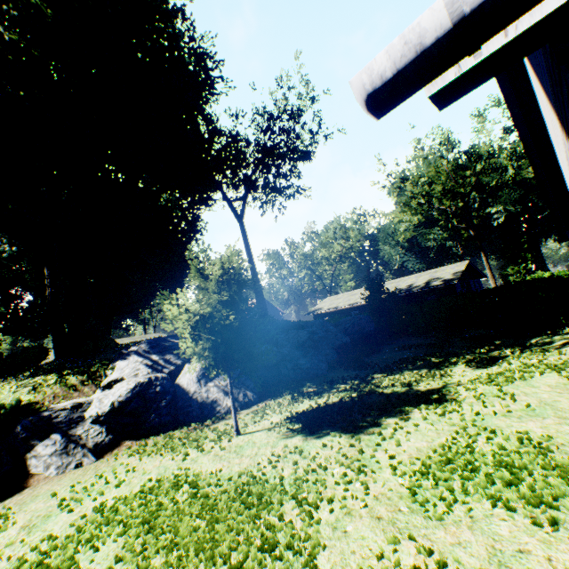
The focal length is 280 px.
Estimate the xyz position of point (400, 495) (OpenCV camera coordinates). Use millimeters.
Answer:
(1525, 2776, 3740)

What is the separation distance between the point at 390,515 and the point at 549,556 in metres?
1.48

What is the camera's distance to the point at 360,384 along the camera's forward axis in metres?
9.93

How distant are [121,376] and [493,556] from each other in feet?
34.6

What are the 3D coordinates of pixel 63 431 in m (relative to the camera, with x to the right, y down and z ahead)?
(-6.05, 4.03, 7.79)

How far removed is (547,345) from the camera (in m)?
9.15

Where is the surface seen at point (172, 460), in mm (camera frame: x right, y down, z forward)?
(-2551, 4003, 6453)

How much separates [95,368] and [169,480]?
7639 millimetres

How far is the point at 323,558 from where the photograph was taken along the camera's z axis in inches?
119

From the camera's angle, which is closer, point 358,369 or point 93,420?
point 93,420

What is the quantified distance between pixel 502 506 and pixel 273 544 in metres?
2.56

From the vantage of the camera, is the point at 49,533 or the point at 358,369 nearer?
the point at 49,533

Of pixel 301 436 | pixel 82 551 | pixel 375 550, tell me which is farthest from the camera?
pixel 301 436

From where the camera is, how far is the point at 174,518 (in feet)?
13.6

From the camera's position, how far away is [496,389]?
636 cm

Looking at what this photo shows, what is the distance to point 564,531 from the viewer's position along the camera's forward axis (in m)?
2.58

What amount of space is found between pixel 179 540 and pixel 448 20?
538 cm

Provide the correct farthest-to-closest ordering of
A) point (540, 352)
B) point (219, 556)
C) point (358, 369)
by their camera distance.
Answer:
point (358, 369) → point (540, 352) → point (219, 556)

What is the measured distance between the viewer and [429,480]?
12.8 feet

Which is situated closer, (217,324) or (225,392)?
(217,324)

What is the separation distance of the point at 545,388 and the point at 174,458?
8.14 m

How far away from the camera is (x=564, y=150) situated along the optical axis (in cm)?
279

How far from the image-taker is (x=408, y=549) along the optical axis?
288cm
